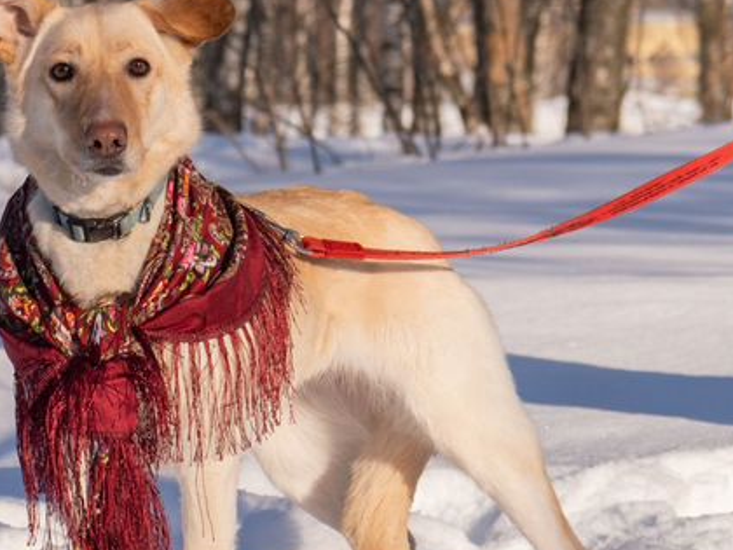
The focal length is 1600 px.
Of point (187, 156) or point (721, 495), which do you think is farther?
point (721, 495)

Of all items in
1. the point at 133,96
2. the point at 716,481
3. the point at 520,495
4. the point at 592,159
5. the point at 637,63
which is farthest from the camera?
the point at 637,63

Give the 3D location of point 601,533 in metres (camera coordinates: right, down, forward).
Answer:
(0.61, 0.67, 4.17)

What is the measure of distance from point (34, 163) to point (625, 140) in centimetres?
747

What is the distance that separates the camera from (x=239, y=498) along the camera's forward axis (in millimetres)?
4399

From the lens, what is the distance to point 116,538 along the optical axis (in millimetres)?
3060

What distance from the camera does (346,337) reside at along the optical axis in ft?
11.4

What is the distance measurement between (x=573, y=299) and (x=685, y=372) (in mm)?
900

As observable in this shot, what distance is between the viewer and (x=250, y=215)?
3307mm

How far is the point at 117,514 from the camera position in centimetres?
304

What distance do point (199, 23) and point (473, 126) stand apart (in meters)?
9.52

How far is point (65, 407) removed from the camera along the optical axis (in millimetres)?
2962

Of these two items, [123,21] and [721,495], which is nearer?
[123,21]

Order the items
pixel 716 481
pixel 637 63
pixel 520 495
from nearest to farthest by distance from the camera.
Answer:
pixel 520 495 < pixel 716 481 < pixel 637 63

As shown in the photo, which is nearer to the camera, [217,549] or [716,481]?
[217,549]

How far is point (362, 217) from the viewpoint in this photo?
363cm

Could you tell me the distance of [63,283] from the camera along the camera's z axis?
9.89ft

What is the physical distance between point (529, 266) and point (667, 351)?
54.8 inches

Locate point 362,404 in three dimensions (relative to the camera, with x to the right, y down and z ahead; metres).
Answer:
(-0.01, 0.30, 3.77)

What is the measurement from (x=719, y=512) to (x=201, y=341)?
6.08 ft

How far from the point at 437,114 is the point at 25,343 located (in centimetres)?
873

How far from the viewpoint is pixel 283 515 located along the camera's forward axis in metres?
4.25

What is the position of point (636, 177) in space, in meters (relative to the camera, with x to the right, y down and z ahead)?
(1.38, -0.50, 8.27)
